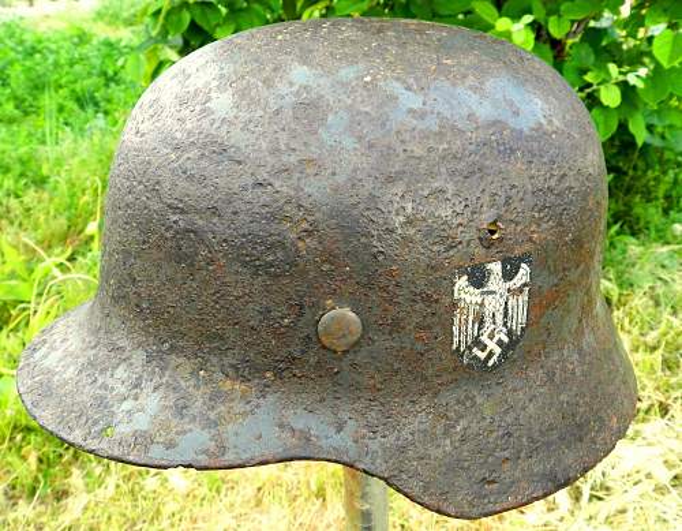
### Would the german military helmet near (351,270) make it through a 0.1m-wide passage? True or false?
false

